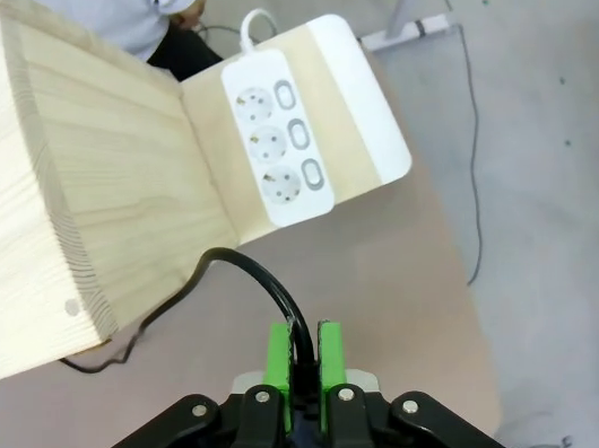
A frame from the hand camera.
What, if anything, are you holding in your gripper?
I am holding a black cable.
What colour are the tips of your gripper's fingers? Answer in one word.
Green
How far back from the lens is the spot at <480, 130> (meters)? Number only.
1.372
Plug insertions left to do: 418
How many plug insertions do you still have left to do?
418 plug insertions
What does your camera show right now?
A gripper with green fingers holds a black cable near a wooden structure with a white power strip on it, on a tabletop above a grey floor.
